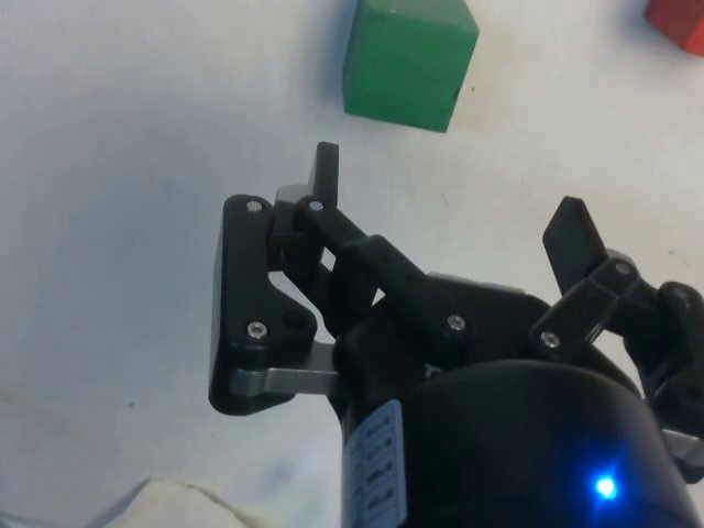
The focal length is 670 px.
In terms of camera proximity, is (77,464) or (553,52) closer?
(553,52)

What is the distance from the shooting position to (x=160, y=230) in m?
0.405

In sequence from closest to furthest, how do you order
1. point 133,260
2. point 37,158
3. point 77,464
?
point 37,158 → point 133,260 → point 77,464

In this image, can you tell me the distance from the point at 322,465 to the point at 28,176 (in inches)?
12.36

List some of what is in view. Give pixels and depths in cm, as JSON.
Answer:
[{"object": "green block", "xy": [406, 61], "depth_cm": 29.5}]

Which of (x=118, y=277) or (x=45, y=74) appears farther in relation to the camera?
(x=118, y=277)

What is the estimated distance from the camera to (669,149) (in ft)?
1.251

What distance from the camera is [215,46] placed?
0.338 metres

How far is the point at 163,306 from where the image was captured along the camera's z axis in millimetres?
442

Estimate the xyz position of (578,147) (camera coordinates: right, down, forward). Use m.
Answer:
(0.126, -0.072, 0.379)

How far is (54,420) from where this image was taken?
50.8 centimetres

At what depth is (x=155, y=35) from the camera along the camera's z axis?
13.16 inches

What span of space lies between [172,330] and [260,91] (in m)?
0.184

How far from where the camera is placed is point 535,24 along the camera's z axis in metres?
0.336

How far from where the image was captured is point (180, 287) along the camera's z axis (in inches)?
17.05

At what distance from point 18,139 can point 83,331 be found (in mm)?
142

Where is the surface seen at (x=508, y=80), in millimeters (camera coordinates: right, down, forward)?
(81, -103, 354)

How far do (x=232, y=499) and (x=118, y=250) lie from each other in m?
0.265
